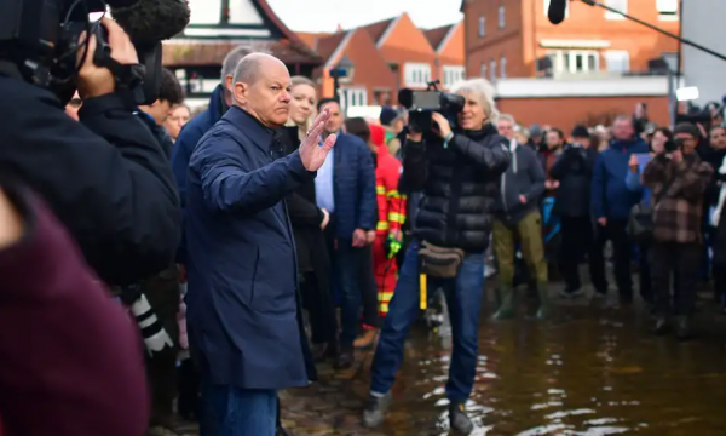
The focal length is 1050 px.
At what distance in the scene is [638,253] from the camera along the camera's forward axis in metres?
12.5

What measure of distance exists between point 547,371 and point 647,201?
143 inches

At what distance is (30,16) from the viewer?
2111mm

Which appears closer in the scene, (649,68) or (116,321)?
(116,321)

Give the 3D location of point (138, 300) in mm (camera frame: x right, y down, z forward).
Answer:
(-1036, 383, 4836)

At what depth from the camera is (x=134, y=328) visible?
1299 millimetres

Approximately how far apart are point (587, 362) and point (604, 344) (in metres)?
0.87

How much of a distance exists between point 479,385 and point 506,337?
2074mm

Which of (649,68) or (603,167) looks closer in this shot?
(603,167)

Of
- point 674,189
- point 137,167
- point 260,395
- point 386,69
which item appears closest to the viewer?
point 137,167

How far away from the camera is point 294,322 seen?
13.3ft

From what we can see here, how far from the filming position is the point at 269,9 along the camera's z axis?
30906 mm

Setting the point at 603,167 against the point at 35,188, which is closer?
the point at 35,188

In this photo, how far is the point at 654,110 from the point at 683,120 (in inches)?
1439

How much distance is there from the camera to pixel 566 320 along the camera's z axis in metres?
10.3

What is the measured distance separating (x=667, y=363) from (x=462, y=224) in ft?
9.29

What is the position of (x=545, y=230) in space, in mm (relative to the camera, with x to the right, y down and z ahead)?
(2302, 161, 13242)

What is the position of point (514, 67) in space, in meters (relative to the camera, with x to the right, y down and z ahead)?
(7.75, -7.69, 53.47)

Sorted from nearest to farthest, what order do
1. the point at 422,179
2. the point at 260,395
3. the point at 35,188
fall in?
the point at 35,188, the point at 260,395, the point at 422,179

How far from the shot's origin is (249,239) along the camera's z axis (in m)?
3.98

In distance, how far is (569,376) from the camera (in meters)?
7.60

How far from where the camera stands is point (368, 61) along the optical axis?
6694 centimetres

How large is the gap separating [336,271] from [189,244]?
4.24 meters
